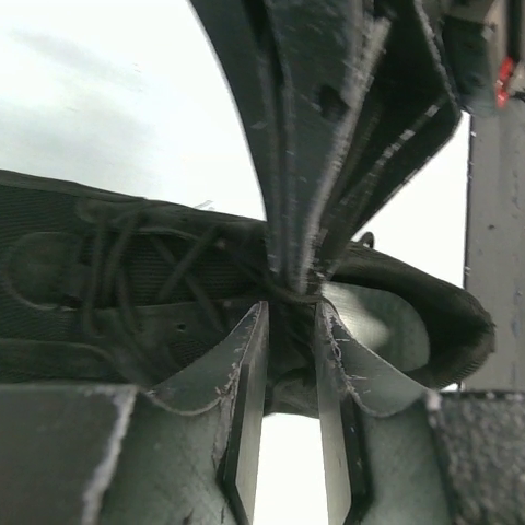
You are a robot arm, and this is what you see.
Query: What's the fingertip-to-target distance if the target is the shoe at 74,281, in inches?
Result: Around 3.2 in
